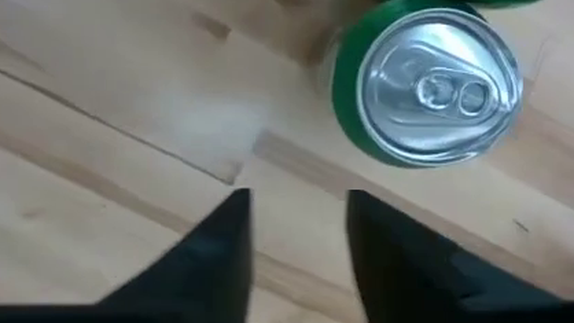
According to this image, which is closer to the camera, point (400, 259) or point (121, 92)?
point (400, 259)

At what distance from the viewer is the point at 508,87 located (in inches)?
5.77

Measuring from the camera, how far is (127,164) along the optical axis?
27.5 cm

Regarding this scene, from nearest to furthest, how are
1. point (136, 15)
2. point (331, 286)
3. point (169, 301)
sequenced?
1. point (169, 301)
2. point (136, 15)
3. point (331, 286)

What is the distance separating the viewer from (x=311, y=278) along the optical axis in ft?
0.998

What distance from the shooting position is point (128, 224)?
28.7 centimetres

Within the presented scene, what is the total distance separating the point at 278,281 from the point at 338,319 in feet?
0.168

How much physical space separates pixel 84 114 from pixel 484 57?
22.3cm

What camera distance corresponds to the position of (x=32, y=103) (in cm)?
26.1

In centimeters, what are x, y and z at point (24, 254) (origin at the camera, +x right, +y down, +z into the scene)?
(-17.4, 6.2, 28.9)

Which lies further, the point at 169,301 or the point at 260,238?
the point at 260,238

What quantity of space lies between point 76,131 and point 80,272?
9.7 centimetres

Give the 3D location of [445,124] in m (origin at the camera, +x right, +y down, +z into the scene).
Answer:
(0.052, -0.012, 0.148)

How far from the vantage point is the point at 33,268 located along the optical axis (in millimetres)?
292

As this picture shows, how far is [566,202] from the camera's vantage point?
0.972ft

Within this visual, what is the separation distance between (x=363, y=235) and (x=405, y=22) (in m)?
0.081

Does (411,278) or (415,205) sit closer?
(411,278)

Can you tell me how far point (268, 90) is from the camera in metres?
0.267

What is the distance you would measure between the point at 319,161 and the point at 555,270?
0.179 m

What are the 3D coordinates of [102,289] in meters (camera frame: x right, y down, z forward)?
(-0.124, 0.086, 0.299)

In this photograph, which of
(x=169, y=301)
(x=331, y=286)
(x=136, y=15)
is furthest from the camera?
(x=331, y=286)

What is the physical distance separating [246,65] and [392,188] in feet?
0.395

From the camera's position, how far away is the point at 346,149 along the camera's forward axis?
0.917ft
